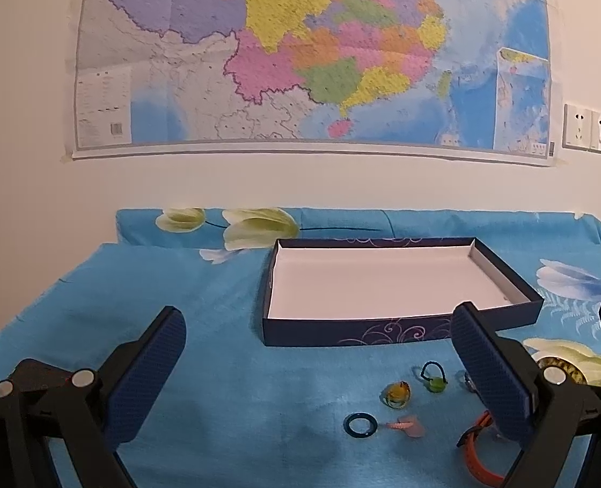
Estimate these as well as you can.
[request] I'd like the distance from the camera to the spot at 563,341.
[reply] Seen from the camera, the spot at 563,341 lies at a depth of 10.0 in.
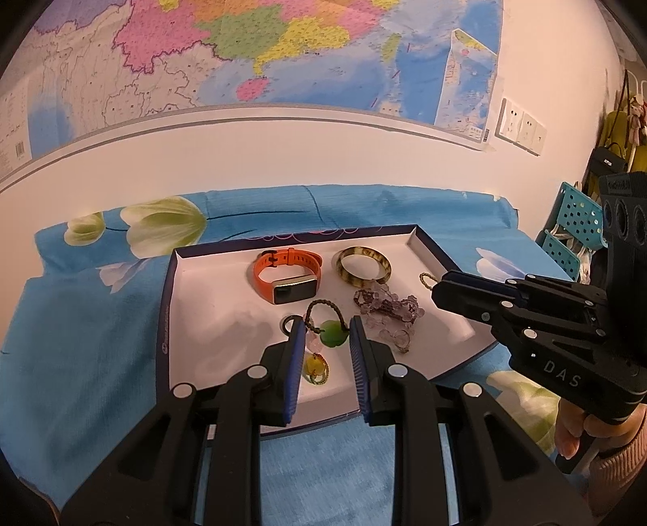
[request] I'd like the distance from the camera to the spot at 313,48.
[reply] Seen from the camera, the spot at 313,48 lies at a depth of 8.4 in.
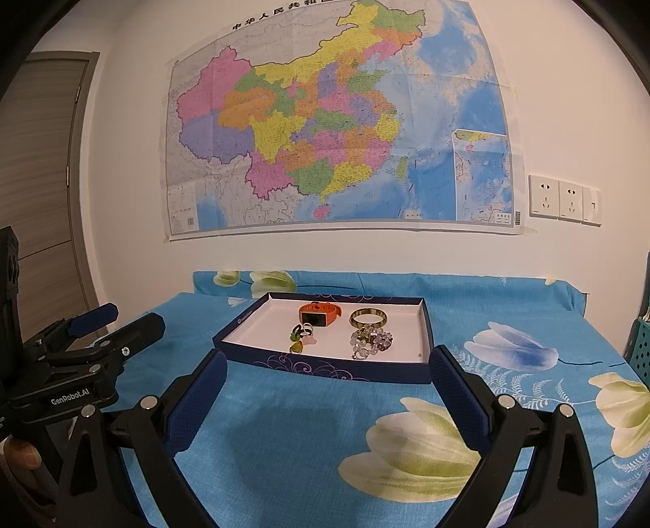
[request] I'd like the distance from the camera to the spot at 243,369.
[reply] Seen from the camera, the spot at 243,369 lies at a depth of 12.0 in.
